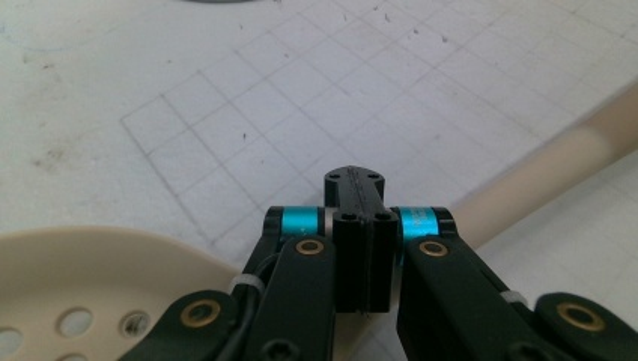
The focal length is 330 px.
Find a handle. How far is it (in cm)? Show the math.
Position in the image: (559, 167)
Edge pixels: (542, 148), (569, 187)
Span in pixels = sqrt((569 - 542)^2 + (187 - 148)^2) = 47 px
Actual span ≈ 1.7 cm
Depth = focal length * actual span / span in pixels = 330 * 1.7 / 47 = 11.9 cm
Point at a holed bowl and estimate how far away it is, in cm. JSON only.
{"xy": [92, 277], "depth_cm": 8.9}
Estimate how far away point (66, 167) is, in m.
0.12
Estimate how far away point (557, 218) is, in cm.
11.0
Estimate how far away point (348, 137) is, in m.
0.13
